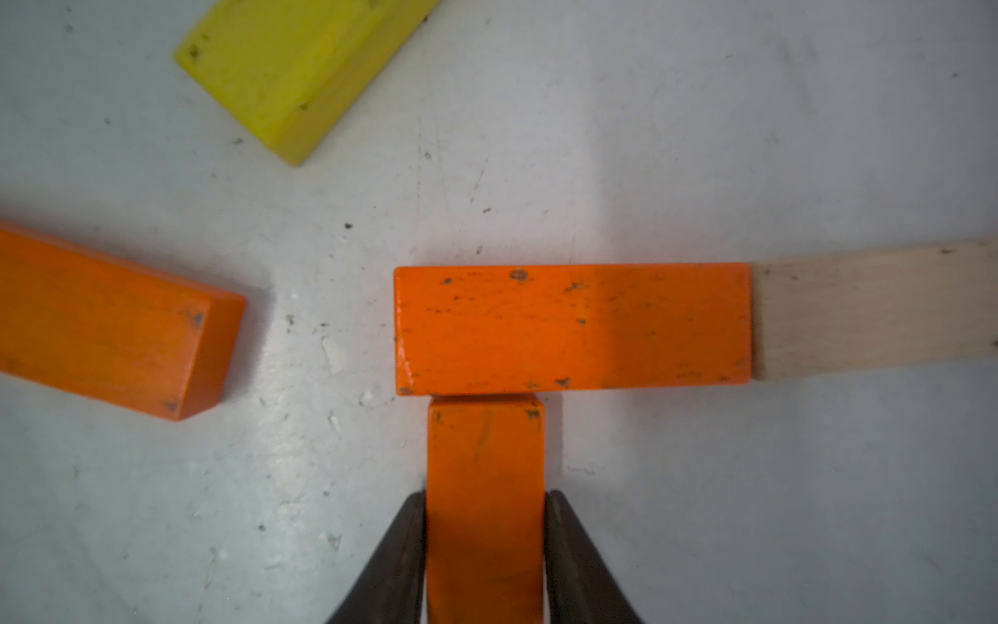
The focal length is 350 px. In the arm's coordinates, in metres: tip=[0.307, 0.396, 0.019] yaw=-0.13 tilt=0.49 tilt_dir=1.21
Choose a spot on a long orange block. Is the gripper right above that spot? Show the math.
Long orange block: pixel (573, 330)
Spot straight below the gripper: (486, 511)
Error right in the image ≈ 0.018 m
Error up in the image ≈ 0.047 m
Image right, in the arm's axes = (cos(yaw), sin(yaw)) = (cos(-0.13), sin(-0.13)) = (0.992, -0.130)
Image up, in the arm's axes = (-sin(yaw), cos(yaw)) = (0.130, 0.992)
Move = error right * image right + error up * image up = 0.018 * (0.992, -0.130) + 0.047 * (0.130, 0.992) = (0.024, 0.044) m
Goal = tip + move = (0.307, 0.396) + (0.024, 0.044) = (0.331, 0.440) m
Distance to move = sqrt(0.024^2 + 0.044^2) = 0.050 m
Lined up (within 0.02 m)? 0.050 >= 0.02, so no
